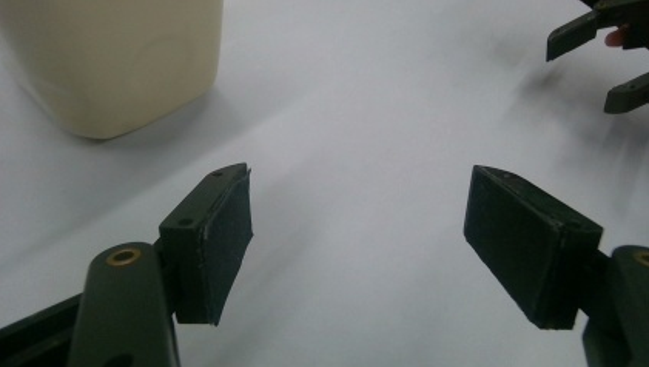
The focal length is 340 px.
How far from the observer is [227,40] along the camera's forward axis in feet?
0.72

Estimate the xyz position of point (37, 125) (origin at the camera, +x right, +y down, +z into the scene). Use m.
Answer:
(-0.136, -0.027, 0.158)

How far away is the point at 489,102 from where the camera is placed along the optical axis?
0.28 metres

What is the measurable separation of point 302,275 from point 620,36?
0.32 metres

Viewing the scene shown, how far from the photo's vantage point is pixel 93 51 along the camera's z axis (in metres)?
0.12

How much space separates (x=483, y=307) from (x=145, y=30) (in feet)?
0.68

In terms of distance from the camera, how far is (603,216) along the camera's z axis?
0.25 meters

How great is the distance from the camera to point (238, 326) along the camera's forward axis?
14.3 centimetres

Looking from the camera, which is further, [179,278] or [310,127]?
[310,127]

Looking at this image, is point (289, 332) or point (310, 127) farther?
point (310, 127)

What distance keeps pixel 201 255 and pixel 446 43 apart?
0.30m

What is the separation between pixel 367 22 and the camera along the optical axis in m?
0.28

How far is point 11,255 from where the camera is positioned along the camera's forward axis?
0.13m

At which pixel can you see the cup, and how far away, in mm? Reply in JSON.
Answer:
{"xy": [114, 60], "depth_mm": 129}

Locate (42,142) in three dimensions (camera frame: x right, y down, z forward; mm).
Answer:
(-131, -19, 154)

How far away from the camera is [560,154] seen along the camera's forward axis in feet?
0.88

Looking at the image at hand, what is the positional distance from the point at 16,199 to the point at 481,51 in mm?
350

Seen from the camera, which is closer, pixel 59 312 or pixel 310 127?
pixel 59 312
